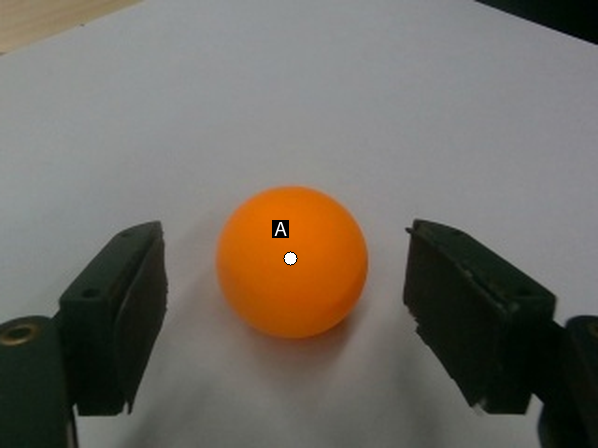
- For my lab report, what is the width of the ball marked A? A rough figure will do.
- 37 millimetres
